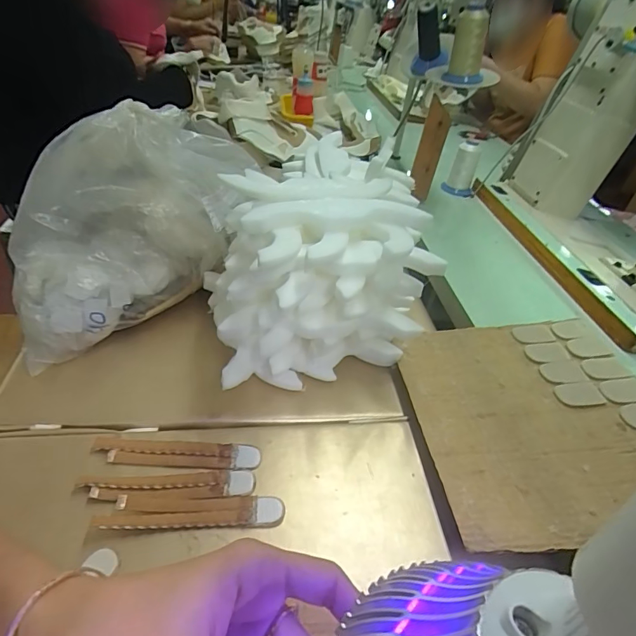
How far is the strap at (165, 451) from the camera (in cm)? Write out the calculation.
Endpoints: (91, 449), (260, 458)
Physical size ≈ 16.1 cm
Size in the image = √((260 - 91)² + (458 - 449)²) = 169 px
Focal length ≈ 430 px
Depth = focal length × physical size / size in the image = 430 × 16.1 / 169 = 41.0 cm
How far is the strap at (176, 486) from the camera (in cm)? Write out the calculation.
Endpoints: (74, 489), (255, 482)
Physical size ≈ 16.2 cm
Size in the image = √((255 - 74)² + (489 - 482)²) = 181 px
Depth = focal length × physical size / size in the image = 430 × 16.2 / 181 = 38.5 cm
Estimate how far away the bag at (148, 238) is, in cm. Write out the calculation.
Endpoints: (31, 373), (253, 158)
Physical size ≈ 37.1 cm
Size in the image = √((253 - 31)² + (373 - 158)²) = 309 px
Depth = focal length × physical size / size in the image = 430 × 37.1 / 309 = 51.6 cm
